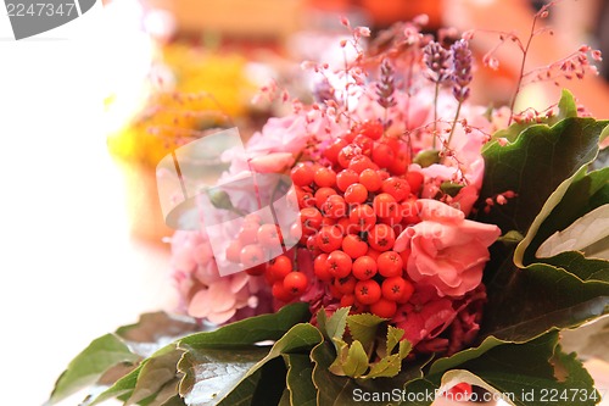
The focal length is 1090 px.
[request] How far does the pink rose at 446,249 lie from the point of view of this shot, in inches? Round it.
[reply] roughly 16 in
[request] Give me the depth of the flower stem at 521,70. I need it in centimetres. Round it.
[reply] roughly 42 cm
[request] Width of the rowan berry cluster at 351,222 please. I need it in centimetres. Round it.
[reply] roughly 6 cm
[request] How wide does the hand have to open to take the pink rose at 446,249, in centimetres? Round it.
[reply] roughly 4 cm
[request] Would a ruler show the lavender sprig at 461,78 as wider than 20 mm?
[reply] no
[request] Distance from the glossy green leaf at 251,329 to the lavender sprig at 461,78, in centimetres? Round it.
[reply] roughly 12 cm
